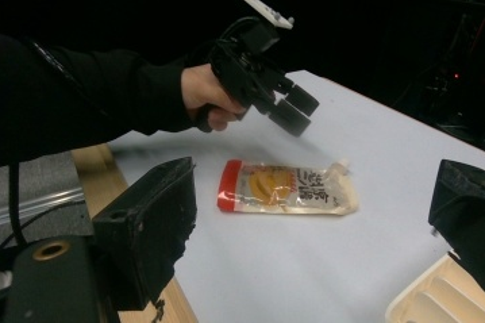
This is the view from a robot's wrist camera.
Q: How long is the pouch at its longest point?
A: 17.0 centimetres
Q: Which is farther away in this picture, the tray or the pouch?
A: the pouch
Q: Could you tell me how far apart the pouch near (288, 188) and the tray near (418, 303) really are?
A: 17.6 centimetres
